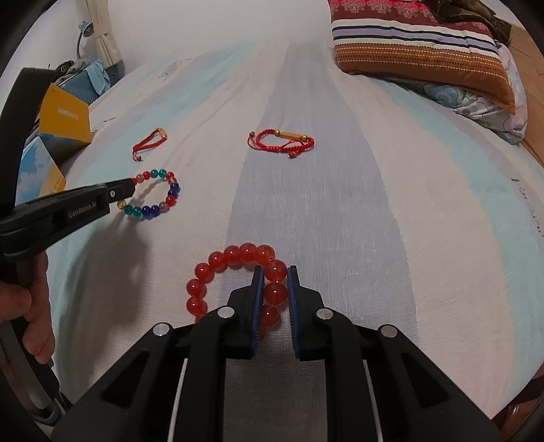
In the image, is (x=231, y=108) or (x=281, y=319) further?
(x=231, y=108)

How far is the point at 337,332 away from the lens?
0.211 ft

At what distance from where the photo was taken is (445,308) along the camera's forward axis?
0.379 ft

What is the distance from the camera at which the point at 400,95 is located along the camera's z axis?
0.43 metres

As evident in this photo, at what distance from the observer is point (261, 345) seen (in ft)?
0.38

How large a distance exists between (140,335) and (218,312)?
0.10 meters

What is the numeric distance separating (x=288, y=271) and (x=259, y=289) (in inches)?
1.10

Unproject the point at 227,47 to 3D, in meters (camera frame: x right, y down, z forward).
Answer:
(-0.262, -0.903, 0.780)

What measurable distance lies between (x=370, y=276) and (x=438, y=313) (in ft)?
0.23

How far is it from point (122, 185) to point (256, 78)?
49.5 cm

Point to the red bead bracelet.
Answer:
(218,272)

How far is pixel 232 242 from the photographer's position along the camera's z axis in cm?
16.1

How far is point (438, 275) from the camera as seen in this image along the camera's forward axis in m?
0.13

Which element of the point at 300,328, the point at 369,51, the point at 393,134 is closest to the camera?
the point at 300,328

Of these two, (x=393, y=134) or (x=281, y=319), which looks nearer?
(x=281, y=319)

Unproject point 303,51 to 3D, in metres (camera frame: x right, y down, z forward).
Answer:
(0.107, -0.725, 0.671)

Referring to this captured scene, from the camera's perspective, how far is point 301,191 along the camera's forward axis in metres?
0.19

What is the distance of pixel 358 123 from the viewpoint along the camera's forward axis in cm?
28.3
